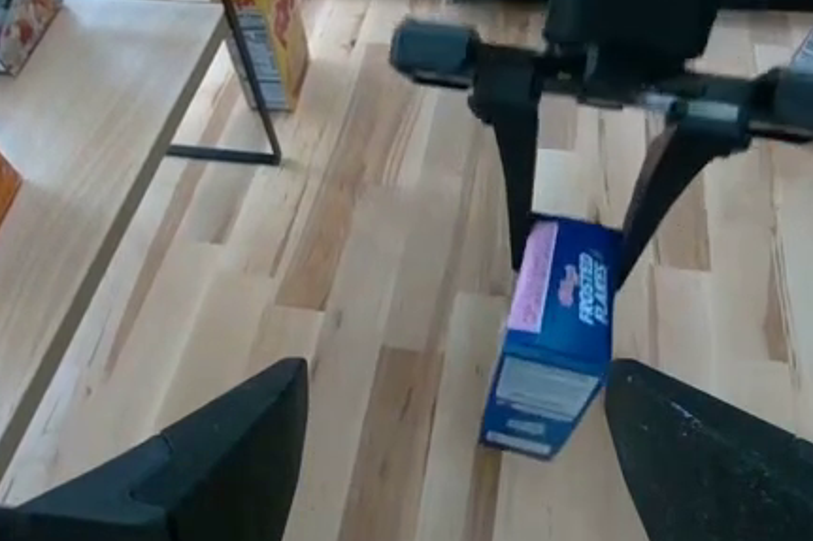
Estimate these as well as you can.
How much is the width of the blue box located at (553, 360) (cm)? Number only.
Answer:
4.1
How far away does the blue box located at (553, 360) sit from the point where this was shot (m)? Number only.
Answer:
0.240
